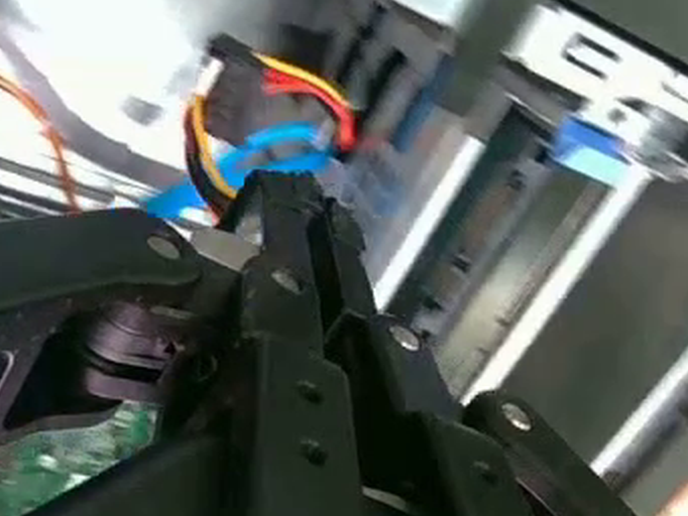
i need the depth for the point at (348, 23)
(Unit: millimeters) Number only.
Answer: 275
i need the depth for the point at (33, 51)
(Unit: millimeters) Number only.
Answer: 286
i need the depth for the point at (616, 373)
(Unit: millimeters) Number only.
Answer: 244
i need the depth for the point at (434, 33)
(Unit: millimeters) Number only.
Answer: 225
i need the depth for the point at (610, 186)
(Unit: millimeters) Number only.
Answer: 199
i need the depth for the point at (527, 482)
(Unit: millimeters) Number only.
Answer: 112
